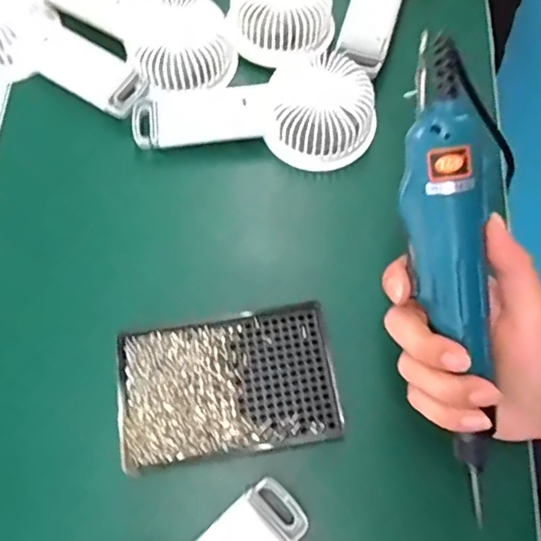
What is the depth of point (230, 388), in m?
0.357
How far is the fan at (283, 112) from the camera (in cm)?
43.5
